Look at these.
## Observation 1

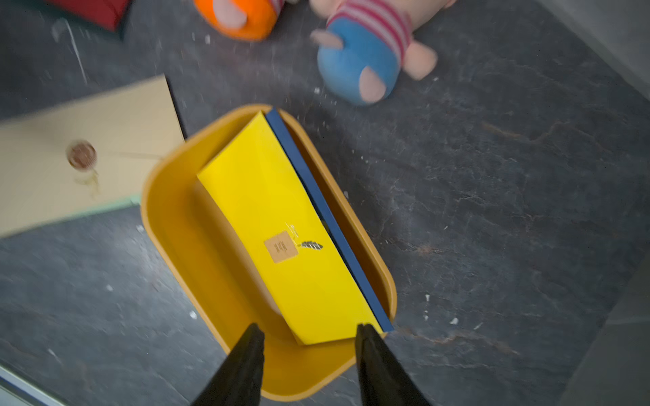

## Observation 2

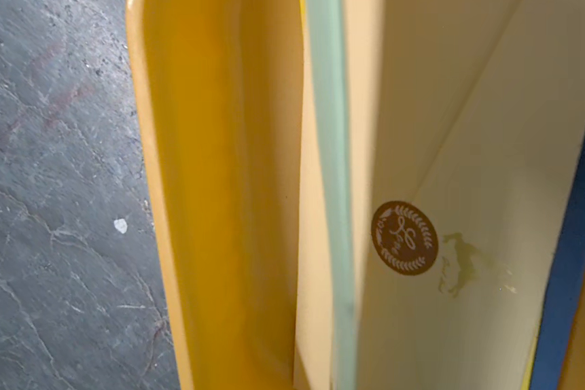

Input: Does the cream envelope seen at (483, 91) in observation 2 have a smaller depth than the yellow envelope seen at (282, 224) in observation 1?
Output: yes
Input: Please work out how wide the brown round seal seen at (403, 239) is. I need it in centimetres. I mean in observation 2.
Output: approximately 2.8 cm
